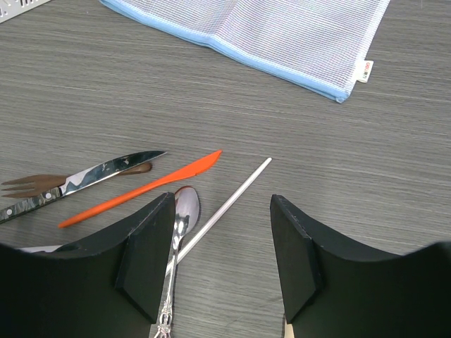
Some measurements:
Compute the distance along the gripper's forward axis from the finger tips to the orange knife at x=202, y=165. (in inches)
4.3 inches
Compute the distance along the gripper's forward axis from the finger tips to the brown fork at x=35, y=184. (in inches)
3.8 inches
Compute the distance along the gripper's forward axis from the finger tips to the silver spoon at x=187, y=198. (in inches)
3.1 inches
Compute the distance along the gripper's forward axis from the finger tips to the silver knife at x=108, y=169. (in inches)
4.0 inches
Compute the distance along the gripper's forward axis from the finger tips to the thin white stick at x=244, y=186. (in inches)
3.4 inches
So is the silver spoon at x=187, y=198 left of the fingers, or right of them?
left
